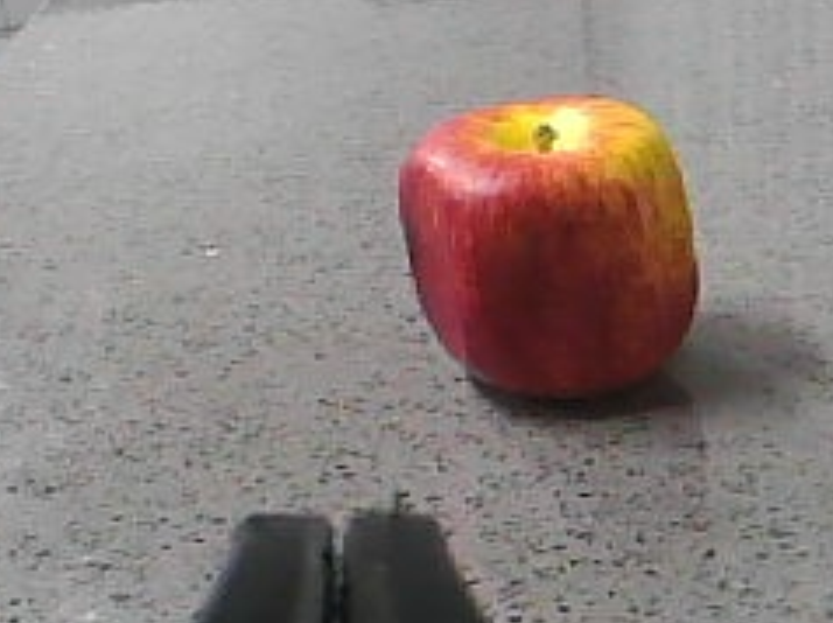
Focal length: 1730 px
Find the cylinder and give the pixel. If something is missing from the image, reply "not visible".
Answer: not visible
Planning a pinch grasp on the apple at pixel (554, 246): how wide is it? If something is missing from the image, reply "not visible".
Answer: 6.5 centimeters.
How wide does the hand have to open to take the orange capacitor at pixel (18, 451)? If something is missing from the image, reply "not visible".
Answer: not visible
